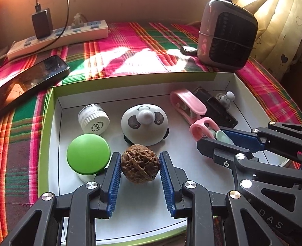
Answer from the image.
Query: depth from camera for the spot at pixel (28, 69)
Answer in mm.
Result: 181 mm
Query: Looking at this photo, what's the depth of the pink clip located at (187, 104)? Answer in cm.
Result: 15.2 cm
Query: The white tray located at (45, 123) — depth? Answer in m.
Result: 0.104 m
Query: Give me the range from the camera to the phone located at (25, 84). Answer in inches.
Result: 6.3 in
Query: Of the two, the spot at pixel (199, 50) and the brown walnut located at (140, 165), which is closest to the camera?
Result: The brown walnut located at (140, 165)
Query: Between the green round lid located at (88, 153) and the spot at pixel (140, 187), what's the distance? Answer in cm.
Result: 5.4 cm
